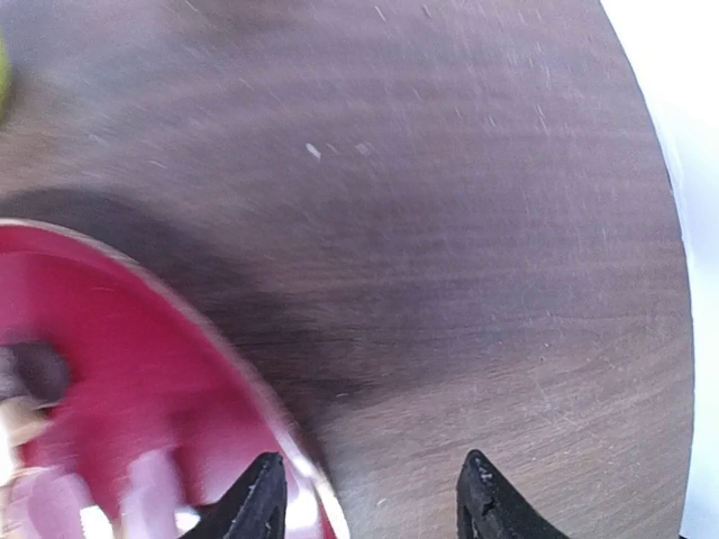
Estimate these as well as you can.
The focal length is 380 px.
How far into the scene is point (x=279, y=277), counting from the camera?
Looks like 15.8 centimeters.

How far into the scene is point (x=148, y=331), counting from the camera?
Looks like 13.0 centimeters.

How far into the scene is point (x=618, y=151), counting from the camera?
Looks like 20.5 centimeters.

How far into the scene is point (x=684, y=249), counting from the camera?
Looks like 20.9 centimeters.

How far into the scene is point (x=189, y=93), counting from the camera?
Looks like 16.0 centimeters.

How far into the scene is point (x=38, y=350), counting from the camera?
Looks like 11.3 centimeters.

